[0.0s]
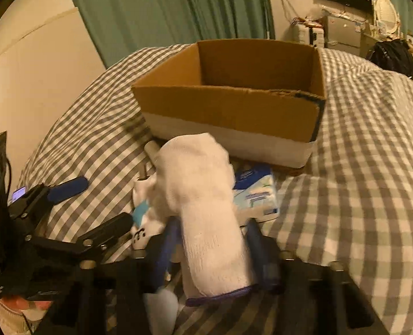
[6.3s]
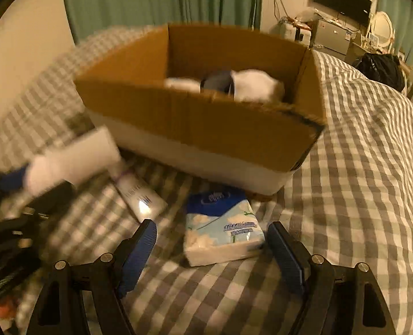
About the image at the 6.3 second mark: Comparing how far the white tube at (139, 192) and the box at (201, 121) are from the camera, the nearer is the box.
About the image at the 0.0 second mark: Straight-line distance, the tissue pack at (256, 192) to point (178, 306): 11.5 centimeters.
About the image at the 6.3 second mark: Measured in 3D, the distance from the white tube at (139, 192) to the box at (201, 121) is 10.5 centimeters.
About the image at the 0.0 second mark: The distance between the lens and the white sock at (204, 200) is 11.6 centimeters.
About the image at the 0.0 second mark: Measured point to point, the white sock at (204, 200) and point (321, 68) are 18.3 centimeters apart.
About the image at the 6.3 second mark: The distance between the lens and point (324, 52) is 118.5 centimeters.
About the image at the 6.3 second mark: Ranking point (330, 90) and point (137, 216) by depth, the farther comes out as point (330, 90).
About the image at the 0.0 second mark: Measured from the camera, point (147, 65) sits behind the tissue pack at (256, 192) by 22.7 centimeters.
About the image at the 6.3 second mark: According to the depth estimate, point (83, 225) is 14.1 centimeters from the camera.
